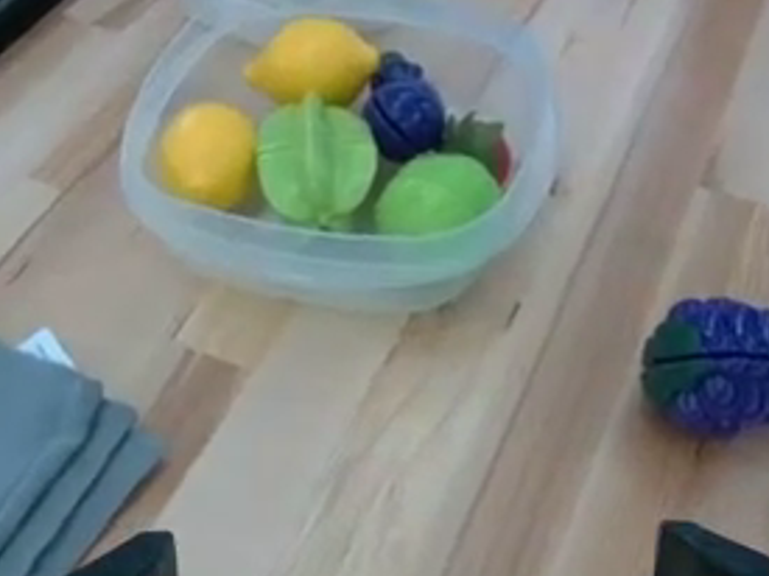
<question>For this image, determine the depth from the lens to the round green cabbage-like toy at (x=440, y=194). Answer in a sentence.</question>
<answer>The round green cabbage-like toy at (x=440, y=194) lies at roughly 34.4 cm from the camera.</answer>
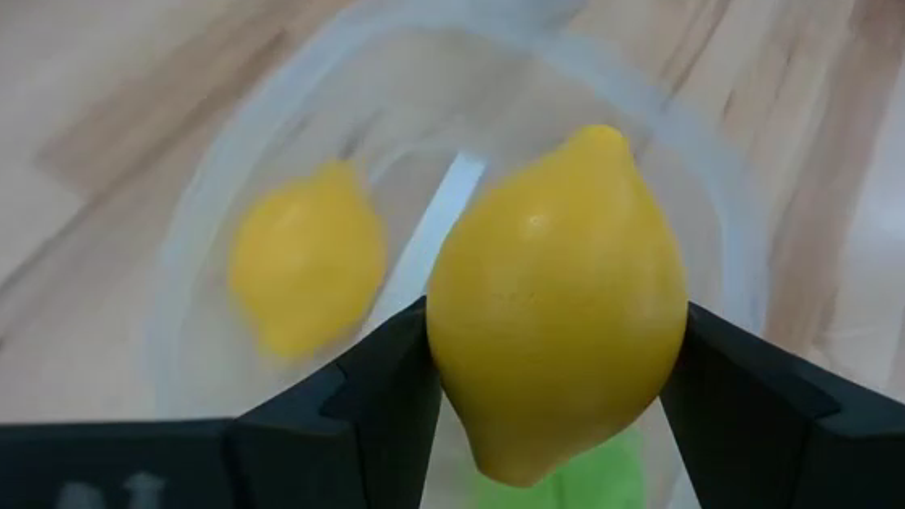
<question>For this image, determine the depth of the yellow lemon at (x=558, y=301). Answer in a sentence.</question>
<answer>The yellow lemon at (x=558, y=301) lies at roughly 7.3 cm from the camera.</answer>
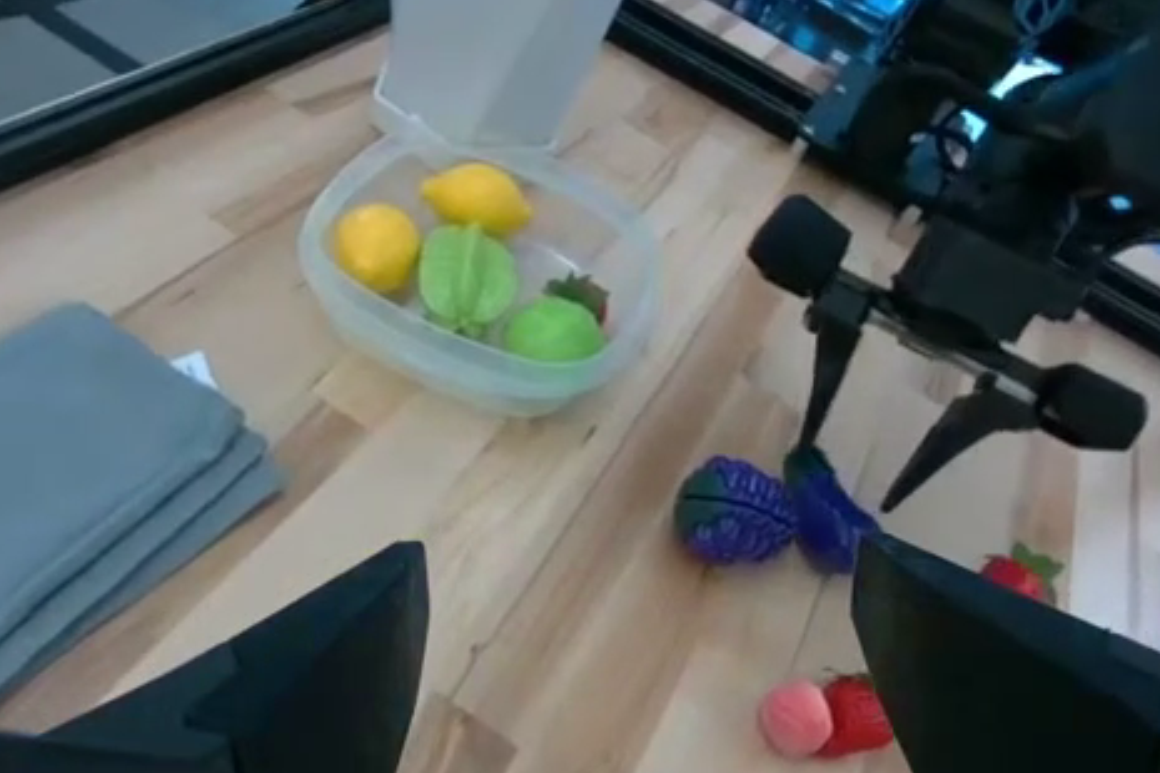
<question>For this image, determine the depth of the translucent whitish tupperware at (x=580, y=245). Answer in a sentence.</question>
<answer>The translucent whitish tupperware at (x=580, y=245) lies at roughly 51.1 cm from the camera.</answer>
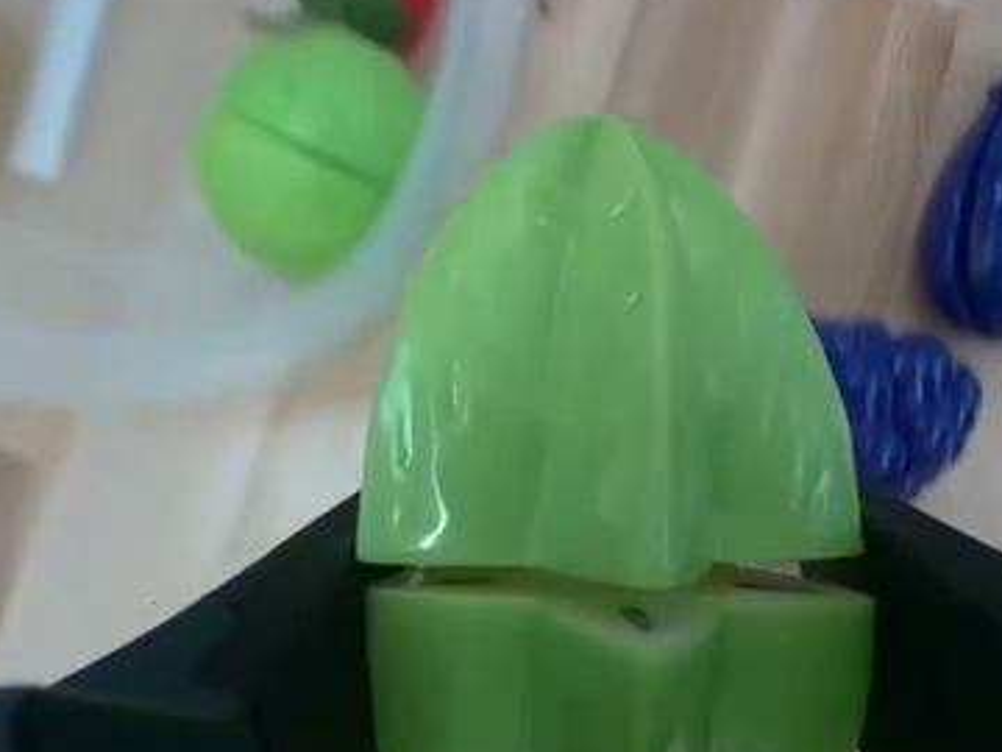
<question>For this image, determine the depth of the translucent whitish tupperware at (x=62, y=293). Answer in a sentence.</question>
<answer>The translucent whitish tupperware at (x=62, y=293) lies at roughly 21.6 cm from the camera.</answer>
